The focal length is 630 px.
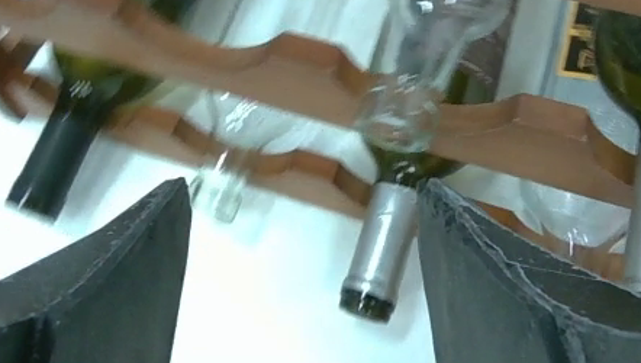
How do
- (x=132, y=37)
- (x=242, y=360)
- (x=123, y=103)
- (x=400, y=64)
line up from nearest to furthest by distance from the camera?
(x=400, y=64)
(x=132, y=37)
(x=242, y=360)
(x=123, y=103)

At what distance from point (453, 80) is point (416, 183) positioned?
0.188ft

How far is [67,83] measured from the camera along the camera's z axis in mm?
361

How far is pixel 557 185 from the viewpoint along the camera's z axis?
0.835 feet

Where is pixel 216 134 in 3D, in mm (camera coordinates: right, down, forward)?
(-59, -27, 357)

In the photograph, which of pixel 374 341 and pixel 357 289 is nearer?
pixel 357 289

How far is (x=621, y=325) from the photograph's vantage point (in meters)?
0.07

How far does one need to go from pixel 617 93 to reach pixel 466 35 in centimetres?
6.2

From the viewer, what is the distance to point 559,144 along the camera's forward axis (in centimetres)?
23.3

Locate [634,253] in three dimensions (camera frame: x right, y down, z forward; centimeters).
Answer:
(10.7, 2.4, 21.8)

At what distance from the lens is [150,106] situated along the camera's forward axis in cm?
36.3

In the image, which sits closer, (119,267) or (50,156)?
(119,267)

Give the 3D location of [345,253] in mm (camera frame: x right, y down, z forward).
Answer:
(15, 41, 370)

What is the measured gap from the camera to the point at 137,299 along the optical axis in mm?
102

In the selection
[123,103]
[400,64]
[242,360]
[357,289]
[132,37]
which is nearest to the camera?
[400,64]

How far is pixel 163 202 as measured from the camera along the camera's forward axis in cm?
12.2

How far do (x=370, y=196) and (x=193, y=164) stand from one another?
111mm

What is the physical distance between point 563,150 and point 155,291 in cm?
17.3

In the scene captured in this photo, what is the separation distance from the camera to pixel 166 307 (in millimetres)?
123

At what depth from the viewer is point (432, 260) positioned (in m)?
0.13

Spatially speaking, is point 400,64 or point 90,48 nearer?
point 400,64

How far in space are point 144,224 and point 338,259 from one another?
0.871 feet

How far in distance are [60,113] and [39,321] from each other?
31.7 centimetres
